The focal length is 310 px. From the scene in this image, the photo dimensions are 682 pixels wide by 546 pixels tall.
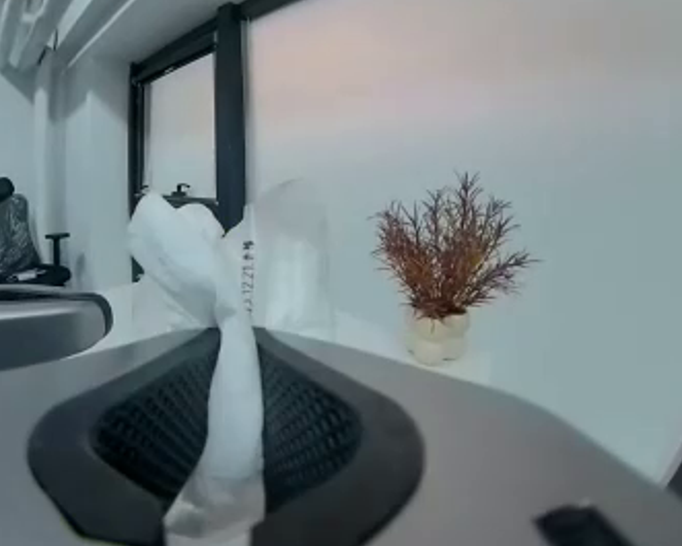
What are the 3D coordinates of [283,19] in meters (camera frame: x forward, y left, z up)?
(0.939, 0.166, 0.967)

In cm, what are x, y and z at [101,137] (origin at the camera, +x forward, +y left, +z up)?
(137.0, 141.0, 76.2)

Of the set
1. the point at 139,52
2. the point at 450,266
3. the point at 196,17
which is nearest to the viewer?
the point at 450,266

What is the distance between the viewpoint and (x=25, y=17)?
2.581 feet

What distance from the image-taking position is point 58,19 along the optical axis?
84.9 cm

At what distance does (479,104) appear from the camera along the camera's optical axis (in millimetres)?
781

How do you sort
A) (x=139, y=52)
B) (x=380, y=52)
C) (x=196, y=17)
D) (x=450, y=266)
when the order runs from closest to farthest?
(x=450, y=266) < (x=380, y=52) < (x=196, y=17) < (x=139, y=52)

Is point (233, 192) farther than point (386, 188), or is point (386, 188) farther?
point (233, 192)

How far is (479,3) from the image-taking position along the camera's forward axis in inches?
26.59

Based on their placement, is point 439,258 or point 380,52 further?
point 380,52

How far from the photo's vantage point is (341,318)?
2.260 ft

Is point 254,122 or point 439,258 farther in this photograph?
point 254,122

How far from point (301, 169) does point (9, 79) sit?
2631 mm

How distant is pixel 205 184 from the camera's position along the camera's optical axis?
1.347 m

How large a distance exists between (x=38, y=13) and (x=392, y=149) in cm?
205.0

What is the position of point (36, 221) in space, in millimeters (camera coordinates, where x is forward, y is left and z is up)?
(1605, 2235, 239)

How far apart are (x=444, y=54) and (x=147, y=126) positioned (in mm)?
1690

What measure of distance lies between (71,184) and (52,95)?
0.750 m

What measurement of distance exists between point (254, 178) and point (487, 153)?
86.3 centimetres

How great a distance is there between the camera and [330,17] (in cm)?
86.6

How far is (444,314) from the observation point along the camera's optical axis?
0.515 metres

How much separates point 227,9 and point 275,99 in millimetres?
481

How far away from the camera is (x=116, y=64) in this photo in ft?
4.253
